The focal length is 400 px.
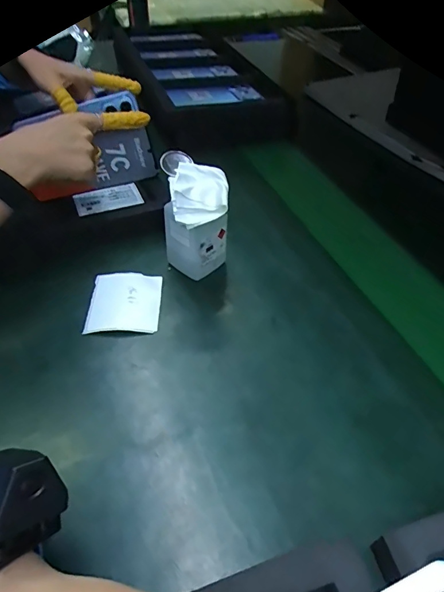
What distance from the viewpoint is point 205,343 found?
1.284 feet

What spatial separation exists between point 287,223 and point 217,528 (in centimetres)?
36.9

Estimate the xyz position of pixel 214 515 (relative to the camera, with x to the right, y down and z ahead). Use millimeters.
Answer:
(-5, 158, 288)

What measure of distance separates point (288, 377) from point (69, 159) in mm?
325

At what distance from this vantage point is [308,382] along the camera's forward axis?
1.193 feet

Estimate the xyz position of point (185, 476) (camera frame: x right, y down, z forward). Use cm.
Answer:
(-2.8, 13.8, 30.6)

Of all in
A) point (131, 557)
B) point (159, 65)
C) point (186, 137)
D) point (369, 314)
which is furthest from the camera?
point (159, 65)

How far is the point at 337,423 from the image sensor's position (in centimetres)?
33.4

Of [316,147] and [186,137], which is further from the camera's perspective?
[316,147]

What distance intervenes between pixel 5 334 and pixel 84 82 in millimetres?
323

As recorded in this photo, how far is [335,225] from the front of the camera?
52.1cm

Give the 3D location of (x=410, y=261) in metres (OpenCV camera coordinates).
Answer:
(0.221, -0.040, 0.470)

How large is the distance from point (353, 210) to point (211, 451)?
1.201 feet

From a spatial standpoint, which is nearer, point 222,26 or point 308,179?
point 308,179

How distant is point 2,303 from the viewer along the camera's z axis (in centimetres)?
44.9

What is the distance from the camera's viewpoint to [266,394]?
0.355m

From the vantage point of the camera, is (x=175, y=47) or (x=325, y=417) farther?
(x=175, y=47)

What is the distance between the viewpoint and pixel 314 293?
17.75 inches

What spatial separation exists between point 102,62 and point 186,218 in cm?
61.3

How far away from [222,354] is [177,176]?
0.569ft

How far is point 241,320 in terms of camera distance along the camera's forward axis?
0.415 metres

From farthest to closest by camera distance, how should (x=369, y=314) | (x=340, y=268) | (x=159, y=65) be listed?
1. (x=159, y=65)
2. (x=340, y=268)
3. (x=369, y=314)

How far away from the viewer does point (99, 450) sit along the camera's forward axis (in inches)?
12.20
